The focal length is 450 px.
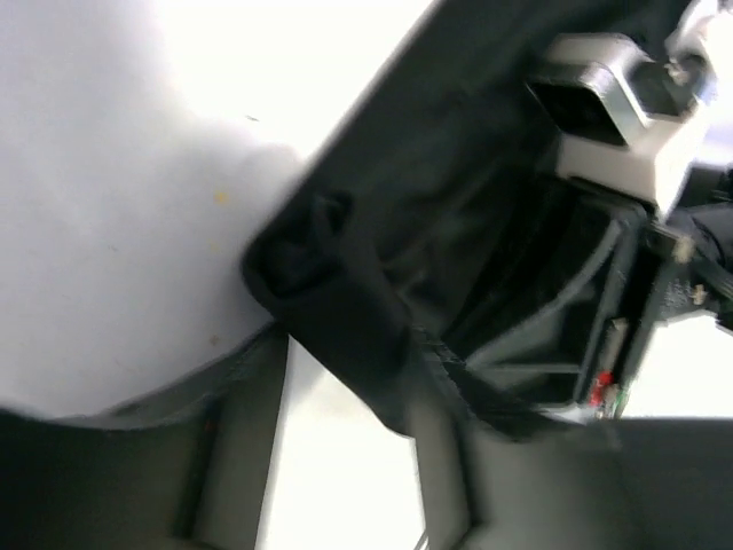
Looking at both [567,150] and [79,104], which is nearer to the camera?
[79,104]

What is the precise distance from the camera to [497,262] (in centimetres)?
21.3

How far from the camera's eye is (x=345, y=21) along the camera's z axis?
0.13m

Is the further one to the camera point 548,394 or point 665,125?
point 548,394

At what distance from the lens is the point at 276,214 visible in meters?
0.14

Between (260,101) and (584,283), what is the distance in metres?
0.14

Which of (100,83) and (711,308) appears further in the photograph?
(711,308)

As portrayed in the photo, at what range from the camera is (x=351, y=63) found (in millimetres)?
137

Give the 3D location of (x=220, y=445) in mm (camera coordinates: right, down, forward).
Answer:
(-27, 31, 82)

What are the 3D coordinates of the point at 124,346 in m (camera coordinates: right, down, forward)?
(-0.061, 0.017, 0.113)

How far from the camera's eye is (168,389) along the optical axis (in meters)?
0.09

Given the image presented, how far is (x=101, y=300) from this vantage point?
4.14 inches

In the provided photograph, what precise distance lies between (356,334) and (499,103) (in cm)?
12.2

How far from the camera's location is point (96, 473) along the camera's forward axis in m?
0.05

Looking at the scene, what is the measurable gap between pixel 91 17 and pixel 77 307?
0.199 feet

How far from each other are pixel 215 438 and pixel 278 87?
9.1 cm

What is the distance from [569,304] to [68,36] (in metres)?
0.19

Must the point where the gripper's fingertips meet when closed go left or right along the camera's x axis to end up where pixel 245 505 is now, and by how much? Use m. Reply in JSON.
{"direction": "left", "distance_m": 0.021}

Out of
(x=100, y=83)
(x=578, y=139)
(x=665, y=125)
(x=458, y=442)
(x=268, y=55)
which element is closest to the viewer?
(x=458, y=442)

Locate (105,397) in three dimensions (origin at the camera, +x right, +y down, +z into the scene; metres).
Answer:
(-0.066, 0.031, 0.114)

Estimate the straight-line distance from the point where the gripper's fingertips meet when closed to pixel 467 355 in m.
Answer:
0.07

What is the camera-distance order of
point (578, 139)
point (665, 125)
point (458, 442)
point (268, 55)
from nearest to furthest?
point (458, 442)
point (268, 55)
point (665, 125)
point (578, 139)

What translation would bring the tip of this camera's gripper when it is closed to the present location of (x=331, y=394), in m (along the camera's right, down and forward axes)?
(-0.008, 0.031, 0.039)

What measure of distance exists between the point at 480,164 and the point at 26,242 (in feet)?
0.54

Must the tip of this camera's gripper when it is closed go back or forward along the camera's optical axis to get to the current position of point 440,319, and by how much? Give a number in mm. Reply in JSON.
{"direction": "forward", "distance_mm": 59}

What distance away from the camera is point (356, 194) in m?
0.15

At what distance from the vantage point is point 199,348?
13.1cm
